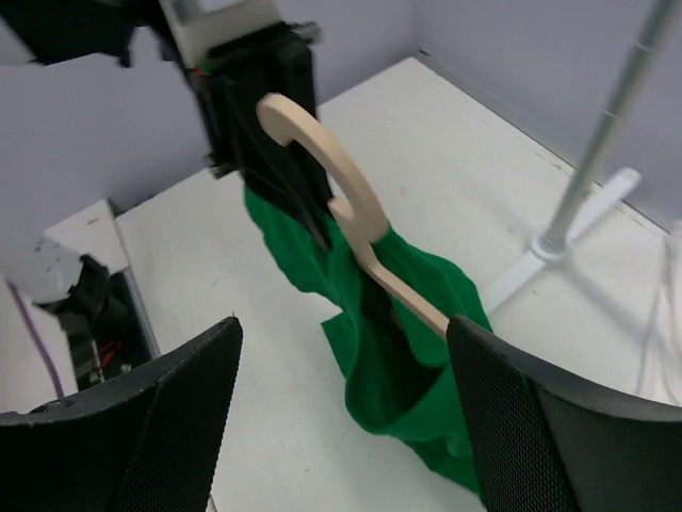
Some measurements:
Estimate the distance between the camera and the point at (x=122, y=254). Report lengths in inches.
Answer:
28.7
In this picture, how far from the camera is the point at (x=189, y=18) in inches?
Answer:
7.7
Taking depth into account, what's the distance between the point at (x=189, y=18) and the point at (x=69, y=274) in inches?
Answer:
17.6
Say which is more distant from the camera: the point at (x=69, y=274) or the point at (x=546, y=148).
Answer:
point at (x=546, y=148)
